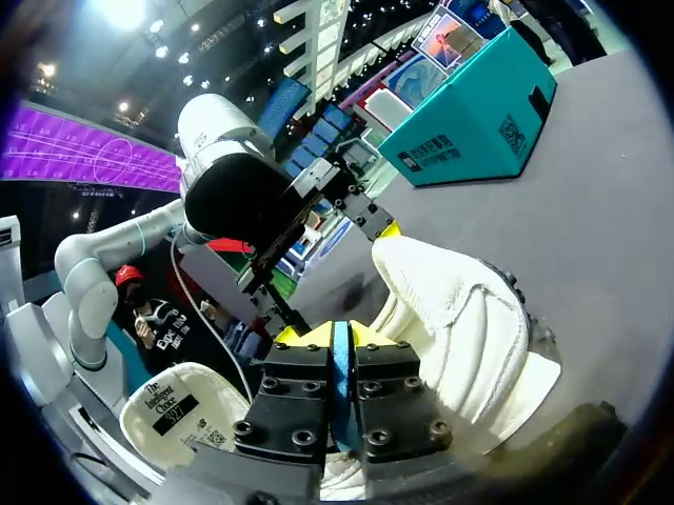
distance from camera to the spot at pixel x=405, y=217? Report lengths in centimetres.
46.6 centimetres, roughly.
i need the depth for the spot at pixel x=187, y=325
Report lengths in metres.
I'd say 1.151 metres.
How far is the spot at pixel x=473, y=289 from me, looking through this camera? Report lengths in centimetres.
It's about 7.4 centimetres away.
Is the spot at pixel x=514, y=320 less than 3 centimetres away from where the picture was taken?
Nope.
